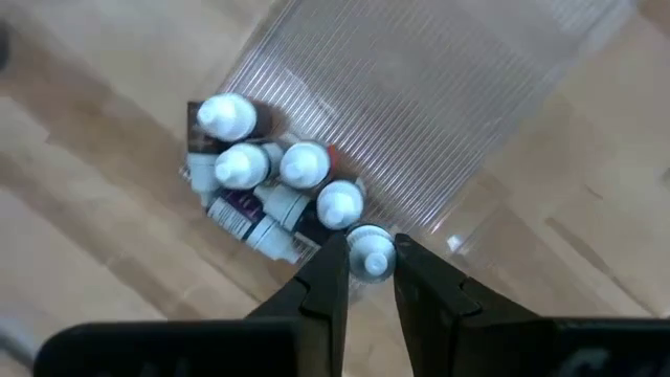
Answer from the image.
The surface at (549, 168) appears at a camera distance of 15.7 cm.
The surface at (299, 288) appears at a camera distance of 6.9 cm.
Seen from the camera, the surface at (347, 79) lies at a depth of 16.0 cm.
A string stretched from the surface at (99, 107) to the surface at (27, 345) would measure 15.5 cm.
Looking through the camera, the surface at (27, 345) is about 20.4 cm away.
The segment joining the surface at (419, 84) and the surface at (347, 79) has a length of 3.4 cm.
